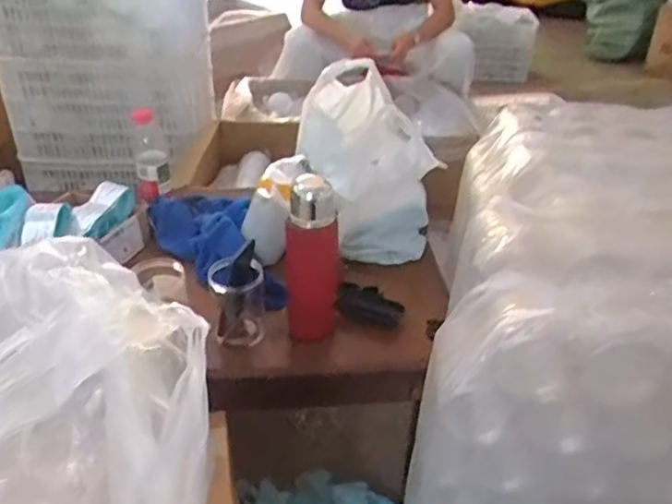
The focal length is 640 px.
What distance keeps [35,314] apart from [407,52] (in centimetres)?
177.5

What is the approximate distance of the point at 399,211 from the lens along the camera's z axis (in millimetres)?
1147

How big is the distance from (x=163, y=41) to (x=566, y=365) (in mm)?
1431

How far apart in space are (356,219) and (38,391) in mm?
725

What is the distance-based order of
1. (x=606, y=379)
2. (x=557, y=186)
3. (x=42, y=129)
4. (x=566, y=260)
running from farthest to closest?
(x=42, y=129) > (x=557, y=186) > (x=566, y=260) > (x=606, y=379)

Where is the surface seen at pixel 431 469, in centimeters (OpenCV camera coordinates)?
(10.9, 24.7, 72.5)

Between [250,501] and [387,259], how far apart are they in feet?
1.703

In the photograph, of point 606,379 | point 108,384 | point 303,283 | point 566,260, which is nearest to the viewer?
point 108,384

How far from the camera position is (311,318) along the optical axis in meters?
1.044

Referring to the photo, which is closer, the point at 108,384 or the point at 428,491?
the point at 108,384

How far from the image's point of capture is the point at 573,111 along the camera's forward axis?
1.052m

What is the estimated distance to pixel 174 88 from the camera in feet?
5.691

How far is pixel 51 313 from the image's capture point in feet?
1.648

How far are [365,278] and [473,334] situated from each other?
18.21 inches

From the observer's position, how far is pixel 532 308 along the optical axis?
64.1cm

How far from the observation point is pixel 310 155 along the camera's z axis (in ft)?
4.166

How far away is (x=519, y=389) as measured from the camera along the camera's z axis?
2.110 ft

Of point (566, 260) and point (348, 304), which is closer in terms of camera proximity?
point (566, 260)

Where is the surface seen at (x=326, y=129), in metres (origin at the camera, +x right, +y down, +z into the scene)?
(-0.018, -0.233, 1.212)

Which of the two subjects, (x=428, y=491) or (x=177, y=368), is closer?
(x=177, y=368)

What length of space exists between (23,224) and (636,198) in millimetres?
948

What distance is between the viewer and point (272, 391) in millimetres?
960

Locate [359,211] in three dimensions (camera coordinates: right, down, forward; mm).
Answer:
(42, -71, 1126)
